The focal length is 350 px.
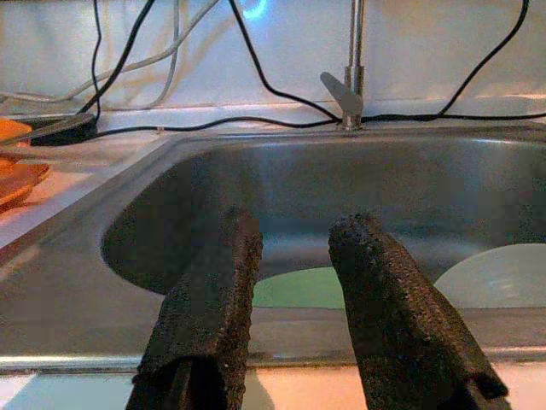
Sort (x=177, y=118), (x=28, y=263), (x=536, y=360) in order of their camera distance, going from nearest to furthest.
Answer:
(x=536, y=360) < (x=28, y=263) < (x=177, y=118)

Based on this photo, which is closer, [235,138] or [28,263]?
[28,263]

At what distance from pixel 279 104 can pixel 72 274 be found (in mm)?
437

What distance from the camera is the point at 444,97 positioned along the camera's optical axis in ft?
1.80

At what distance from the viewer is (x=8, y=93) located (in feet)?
1.78

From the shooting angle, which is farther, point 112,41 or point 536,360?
point 112,41

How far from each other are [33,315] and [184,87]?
1.516 ft

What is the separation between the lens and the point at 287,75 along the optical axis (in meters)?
0.53

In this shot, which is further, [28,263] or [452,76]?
[452,76]

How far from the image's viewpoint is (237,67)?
530mm

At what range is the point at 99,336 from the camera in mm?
131

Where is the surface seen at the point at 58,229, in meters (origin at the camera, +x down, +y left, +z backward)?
(0.018, 0.143, -0.226)

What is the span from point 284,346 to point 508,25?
1.967 feet

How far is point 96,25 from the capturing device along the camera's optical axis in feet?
1.64

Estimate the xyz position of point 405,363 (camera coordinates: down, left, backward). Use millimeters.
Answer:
(30, -25, -64)

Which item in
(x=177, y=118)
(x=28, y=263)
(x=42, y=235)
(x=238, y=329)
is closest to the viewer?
(x=238, y=329)

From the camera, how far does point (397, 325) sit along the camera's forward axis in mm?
66

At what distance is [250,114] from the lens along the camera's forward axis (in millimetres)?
550

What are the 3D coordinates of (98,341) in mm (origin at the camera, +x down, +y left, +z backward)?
(53, 66, -129)

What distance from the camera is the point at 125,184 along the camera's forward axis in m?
0.32

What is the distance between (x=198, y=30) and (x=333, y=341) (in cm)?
50.4

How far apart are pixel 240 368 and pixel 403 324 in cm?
3.2

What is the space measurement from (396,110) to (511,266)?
286 millimetres
